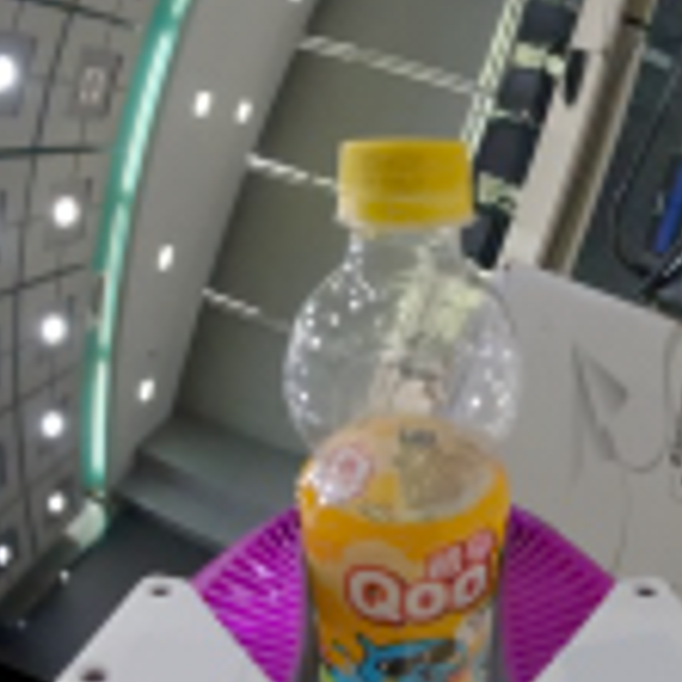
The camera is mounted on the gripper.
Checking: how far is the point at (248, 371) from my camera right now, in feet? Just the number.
17.5
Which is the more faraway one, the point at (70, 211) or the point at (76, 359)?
point at (76, 359)
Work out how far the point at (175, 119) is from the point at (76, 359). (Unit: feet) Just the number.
5.9
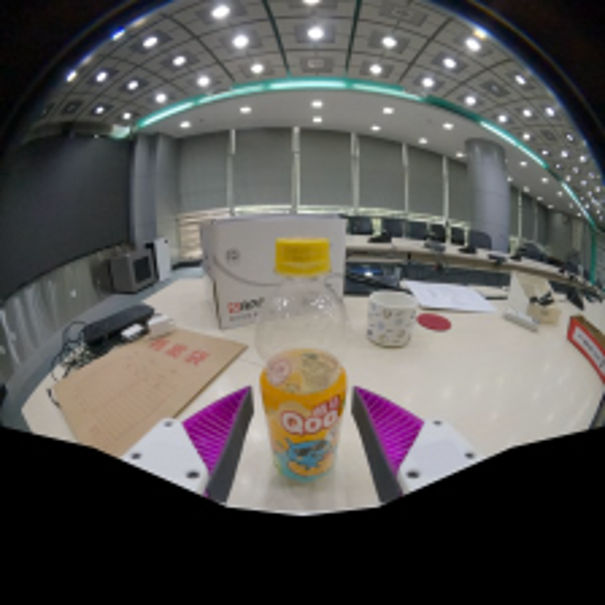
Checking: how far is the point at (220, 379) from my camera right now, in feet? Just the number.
1.1
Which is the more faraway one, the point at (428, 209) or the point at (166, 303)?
point at (428, 209)
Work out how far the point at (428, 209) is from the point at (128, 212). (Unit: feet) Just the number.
22.2
